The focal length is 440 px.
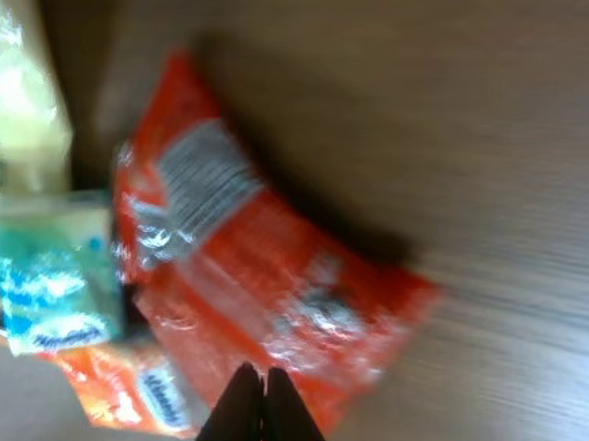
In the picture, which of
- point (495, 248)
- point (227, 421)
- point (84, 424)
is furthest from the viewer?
point (84, 424)

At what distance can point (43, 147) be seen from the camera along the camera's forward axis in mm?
178

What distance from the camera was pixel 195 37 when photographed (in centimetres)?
15.9

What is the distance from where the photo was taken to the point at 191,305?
0.466 feet

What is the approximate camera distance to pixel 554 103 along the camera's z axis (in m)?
0.133

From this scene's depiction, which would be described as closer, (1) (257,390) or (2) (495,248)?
(1) (257,390)

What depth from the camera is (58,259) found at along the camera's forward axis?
0.557 feet

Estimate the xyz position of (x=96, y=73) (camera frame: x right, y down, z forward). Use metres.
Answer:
(-0.083, -0.062, 0.178)

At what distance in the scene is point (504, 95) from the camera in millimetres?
136

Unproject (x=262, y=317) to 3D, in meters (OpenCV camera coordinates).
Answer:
(-0.010, 0.030, 0.134)

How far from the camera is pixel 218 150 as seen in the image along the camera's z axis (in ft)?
0.452

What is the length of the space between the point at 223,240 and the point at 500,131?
9.1 cm

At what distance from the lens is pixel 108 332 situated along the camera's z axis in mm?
196

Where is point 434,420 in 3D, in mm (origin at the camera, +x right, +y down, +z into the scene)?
(58, 83, 186)

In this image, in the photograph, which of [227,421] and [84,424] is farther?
[84,424]

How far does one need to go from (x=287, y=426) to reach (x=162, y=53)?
14.7 centimetres

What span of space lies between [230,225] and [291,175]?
4.2 cm

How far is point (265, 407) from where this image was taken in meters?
0.078

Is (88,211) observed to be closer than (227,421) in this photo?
No

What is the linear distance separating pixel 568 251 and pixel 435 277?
1.62 inches

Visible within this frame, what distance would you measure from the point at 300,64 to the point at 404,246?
0.074m

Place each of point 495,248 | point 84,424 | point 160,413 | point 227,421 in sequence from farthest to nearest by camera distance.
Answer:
point 84,424, point 160,413, point 495,248, point 227,421

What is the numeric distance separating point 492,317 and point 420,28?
10.2 centimetres
